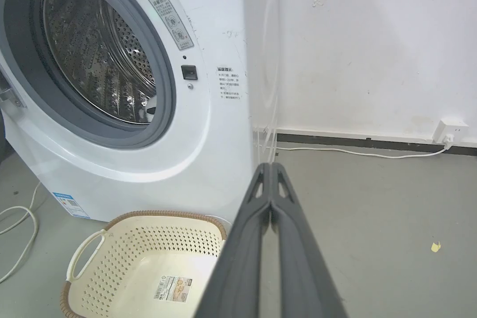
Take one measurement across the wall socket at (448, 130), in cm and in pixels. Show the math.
Actual size ≈ 11.2 cm
Edges: (435, 130), (466, 132)
Apparent size = √((466 − 435)² + (132 − 130)²) = 31 px
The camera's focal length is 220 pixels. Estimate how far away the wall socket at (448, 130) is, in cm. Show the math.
Depth = focal length × actual size / apparent size = 220 × 11.2 / 31 = 79.5 cm
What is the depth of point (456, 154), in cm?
89.8
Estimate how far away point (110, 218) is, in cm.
61.9
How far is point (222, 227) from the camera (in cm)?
48.1
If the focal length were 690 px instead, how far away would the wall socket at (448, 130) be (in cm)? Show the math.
Depth = focal length × actual size / apparent size = 690 × 11.2 / 31 = 249.3 cm
